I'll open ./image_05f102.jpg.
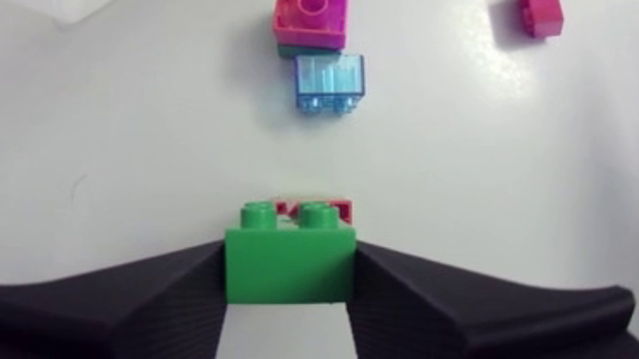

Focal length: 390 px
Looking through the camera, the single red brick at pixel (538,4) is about 180 mm away.
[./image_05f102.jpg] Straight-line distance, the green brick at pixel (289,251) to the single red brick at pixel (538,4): 193 mm.
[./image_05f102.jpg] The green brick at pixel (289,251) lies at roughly 104 mm from the camera.
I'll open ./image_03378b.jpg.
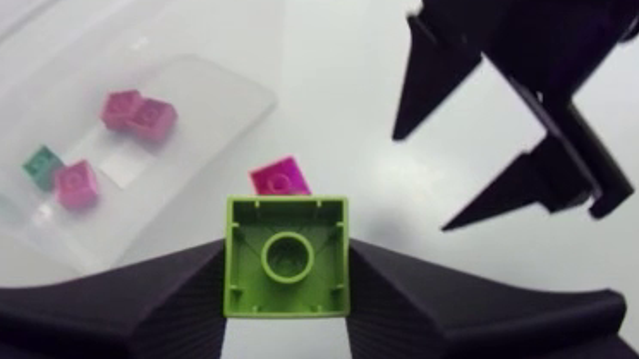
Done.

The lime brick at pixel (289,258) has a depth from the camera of 106 mm.
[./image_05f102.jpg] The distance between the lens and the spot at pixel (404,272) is 77 mm.
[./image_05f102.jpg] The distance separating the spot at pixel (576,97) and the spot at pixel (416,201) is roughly 133 mm.
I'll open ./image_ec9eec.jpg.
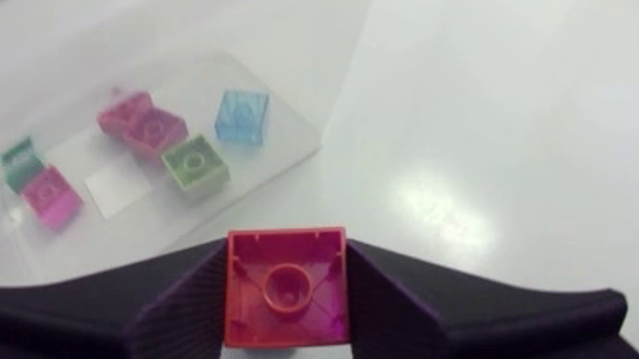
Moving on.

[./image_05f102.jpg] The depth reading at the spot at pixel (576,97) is 212 mm.
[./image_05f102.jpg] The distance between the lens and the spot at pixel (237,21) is 197 mm.
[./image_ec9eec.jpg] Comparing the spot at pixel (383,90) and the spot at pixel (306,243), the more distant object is the spot at pixel (383,90).
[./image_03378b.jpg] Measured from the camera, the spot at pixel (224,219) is 283 mm away.
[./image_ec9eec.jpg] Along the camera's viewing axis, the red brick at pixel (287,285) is 102 mm out.
